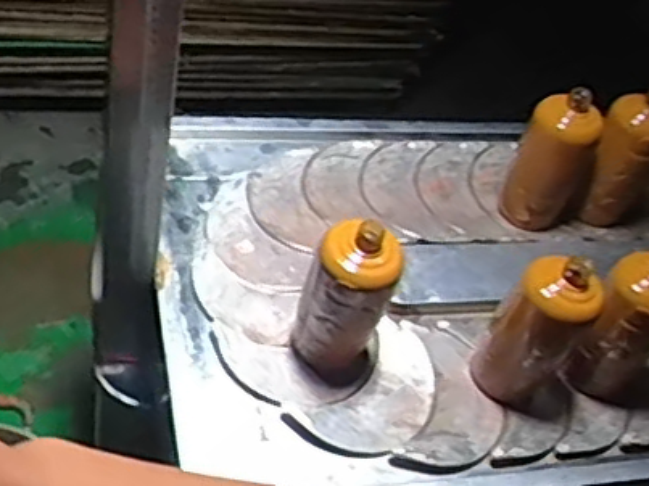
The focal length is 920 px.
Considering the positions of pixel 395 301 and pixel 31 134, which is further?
pixel 31 134

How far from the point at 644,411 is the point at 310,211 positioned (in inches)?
17.08

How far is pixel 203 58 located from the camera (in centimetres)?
204.1

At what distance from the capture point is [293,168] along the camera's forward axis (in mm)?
1162

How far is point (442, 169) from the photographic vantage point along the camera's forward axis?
4.033 ft

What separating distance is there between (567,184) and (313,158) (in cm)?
31.5

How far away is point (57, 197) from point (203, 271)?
1020 mm

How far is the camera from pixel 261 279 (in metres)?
1.030

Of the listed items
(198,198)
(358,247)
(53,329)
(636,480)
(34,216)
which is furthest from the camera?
(34,216)

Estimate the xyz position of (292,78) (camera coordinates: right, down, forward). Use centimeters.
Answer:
(-7.6, -38.8, 217.0)

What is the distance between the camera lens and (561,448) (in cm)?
95.7

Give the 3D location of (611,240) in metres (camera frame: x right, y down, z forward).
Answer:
(0.363, -0.003, 1.189)

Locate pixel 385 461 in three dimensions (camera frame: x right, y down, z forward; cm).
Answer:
(6.0, 21.3, 90.5)

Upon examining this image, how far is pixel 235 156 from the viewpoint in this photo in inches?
45.46

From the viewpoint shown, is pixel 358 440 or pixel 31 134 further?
pixel 31 134

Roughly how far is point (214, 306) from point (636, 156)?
55.1 centimetres

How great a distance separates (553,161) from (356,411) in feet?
1.295

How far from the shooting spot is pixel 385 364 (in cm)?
97.5

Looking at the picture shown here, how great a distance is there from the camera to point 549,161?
1104 mm

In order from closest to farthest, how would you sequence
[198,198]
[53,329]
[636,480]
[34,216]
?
[636,480]
[198,198]
[53,329]
[34,216]

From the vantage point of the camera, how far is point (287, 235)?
1.072 m

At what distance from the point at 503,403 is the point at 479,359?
0.052m

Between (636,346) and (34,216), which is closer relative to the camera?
(636,346)
